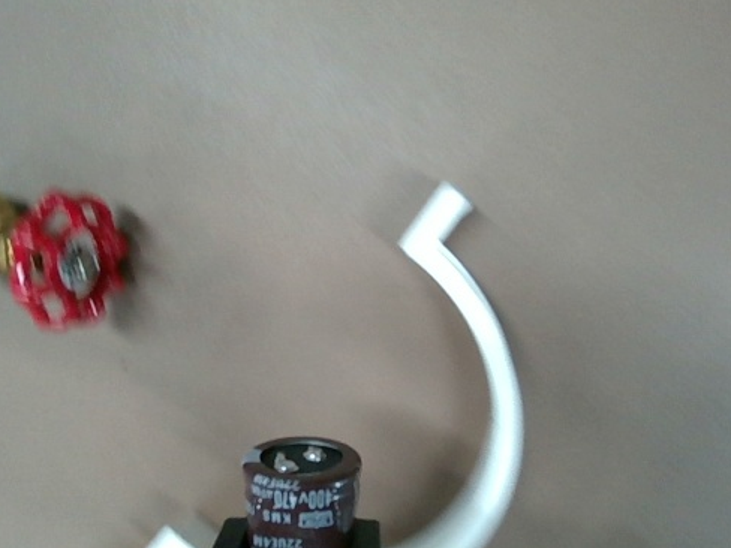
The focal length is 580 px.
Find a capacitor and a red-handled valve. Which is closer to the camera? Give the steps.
Capacitor: pixel (298, 478), depth ~ 13.4 cm
Red-handled valve: pixel (69, 249), depth ~ 20.4 cm
Comparison: 13.4 < 20.4
Closer to the camera: capacitor
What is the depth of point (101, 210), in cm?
21.4
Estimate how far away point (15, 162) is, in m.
0.238
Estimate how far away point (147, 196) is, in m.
0.230
